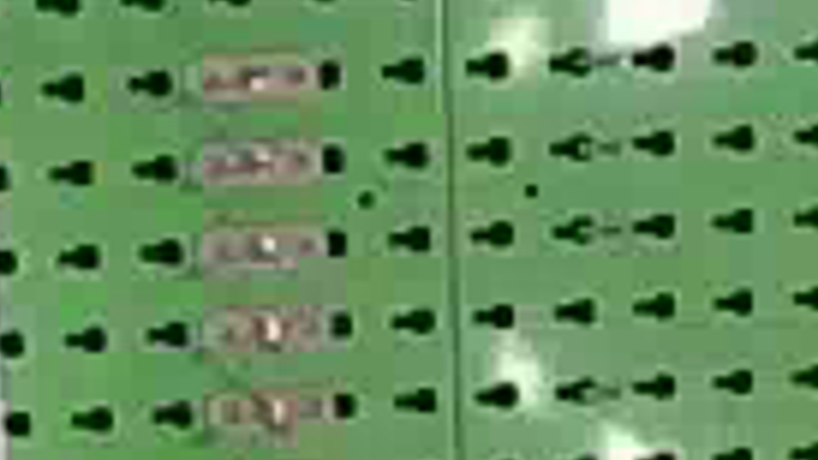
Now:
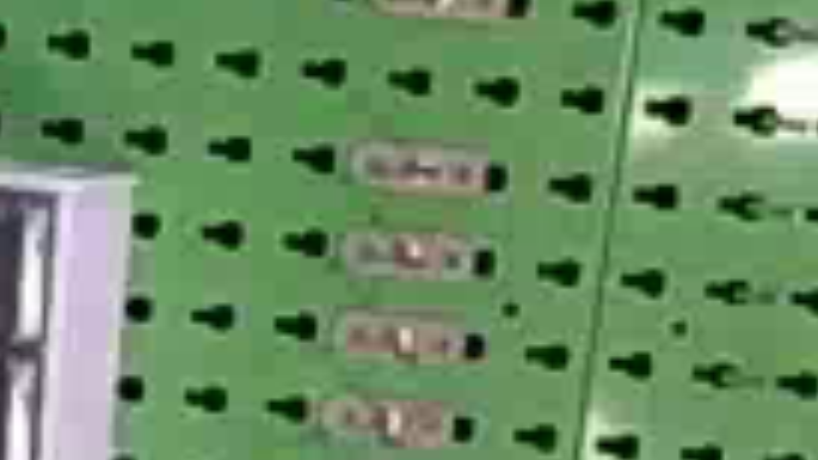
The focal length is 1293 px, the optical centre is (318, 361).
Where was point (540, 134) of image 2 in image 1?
[365, 24]
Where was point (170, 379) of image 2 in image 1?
[47, 327]
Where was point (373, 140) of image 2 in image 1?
[203, 56]
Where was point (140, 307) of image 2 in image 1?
[4, 260]
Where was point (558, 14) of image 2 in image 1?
out of view
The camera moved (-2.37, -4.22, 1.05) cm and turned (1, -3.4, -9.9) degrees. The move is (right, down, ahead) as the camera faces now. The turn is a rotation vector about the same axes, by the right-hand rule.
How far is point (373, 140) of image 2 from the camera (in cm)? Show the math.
In image 1: (203, 56)
Lens distortion: small
Without the rotation = (203, 56) rotated by (-1, 3.4, 9.9) degrees = (332, 72)
Parallax in y = 72 - 140 = -68 px
Pixels from centre = 72 - 361 = -289 px
Depth = (focal length × move down - pixels from centre × move ahead) / parallax = (1293 × (-4.22) - (-289) × 1.05) / (-68) = (-5456.46 - (-303.45)) / (-68) = -5153.01 / (-68) = 75.8 cm
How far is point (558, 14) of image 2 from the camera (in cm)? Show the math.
In image 1: out of view, so can't triangulate
Depth ≈ 73.1 cm
